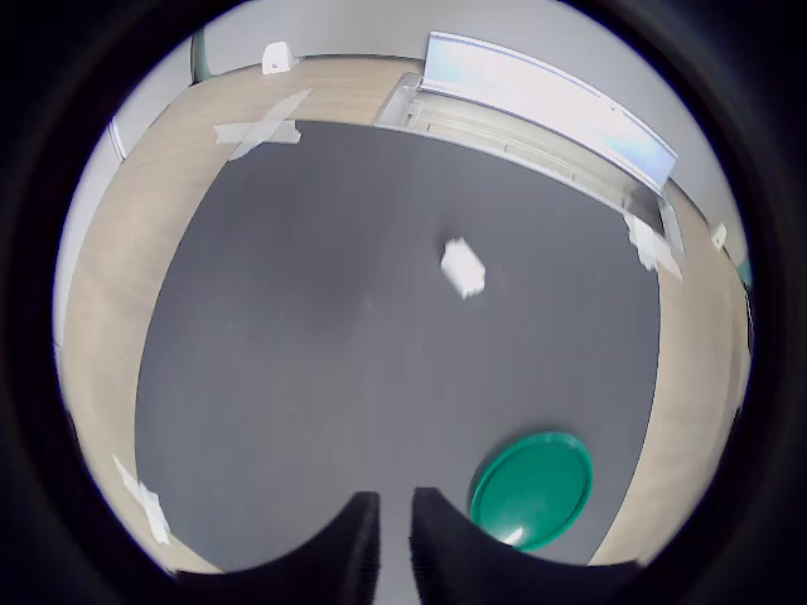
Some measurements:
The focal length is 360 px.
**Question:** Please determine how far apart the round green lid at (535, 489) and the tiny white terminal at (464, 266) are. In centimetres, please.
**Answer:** 14.4 cm.

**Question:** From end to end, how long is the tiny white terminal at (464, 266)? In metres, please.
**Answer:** 0.033 m.

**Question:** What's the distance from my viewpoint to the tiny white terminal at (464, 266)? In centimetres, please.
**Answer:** 19.7 cm.

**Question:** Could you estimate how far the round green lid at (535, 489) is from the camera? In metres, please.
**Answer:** 0.177 m.

